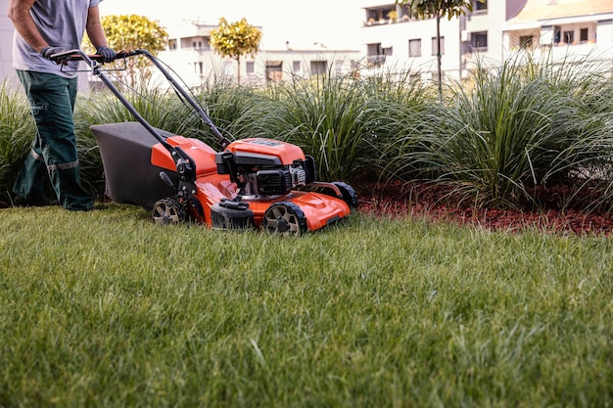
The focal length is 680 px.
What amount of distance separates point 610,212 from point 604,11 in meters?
21.8

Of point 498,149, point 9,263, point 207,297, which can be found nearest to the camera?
point 207,297

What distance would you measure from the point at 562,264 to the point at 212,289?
1.20m

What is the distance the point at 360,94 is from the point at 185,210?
128cm

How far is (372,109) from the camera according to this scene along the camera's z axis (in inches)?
148

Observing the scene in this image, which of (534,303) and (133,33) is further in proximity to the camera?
(133,33)

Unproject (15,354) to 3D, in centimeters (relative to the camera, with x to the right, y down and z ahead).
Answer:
(-73, 38, 171)

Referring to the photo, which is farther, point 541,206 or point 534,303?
point 541,206

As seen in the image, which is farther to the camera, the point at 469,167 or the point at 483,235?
the point at 469,167

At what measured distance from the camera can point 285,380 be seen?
5.05ft

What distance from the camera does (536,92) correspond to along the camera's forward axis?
3.36 metres

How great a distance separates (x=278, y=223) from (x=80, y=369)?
1419 millimetres

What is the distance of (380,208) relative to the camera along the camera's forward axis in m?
3.59

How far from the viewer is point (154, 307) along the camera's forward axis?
6.50 feet

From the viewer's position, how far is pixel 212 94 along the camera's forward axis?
4617mm

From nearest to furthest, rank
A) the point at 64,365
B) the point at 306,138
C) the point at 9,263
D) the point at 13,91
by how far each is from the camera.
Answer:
the point at 64,365 < the point at 9,263 < the point at 306,138 < the point at 13,91

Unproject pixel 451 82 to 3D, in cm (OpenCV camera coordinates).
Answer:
(81, -67, 376)

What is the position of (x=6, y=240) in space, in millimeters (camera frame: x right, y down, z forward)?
(-1327, 160, 2998)

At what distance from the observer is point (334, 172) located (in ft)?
12.6

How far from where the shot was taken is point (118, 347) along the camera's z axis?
1.75m

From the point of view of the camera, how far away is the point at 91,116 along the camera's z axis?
4.59 m

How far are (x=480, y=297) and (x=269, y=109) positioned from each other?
92.2 inches

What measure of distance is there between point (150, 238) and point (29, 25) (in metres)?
1.47
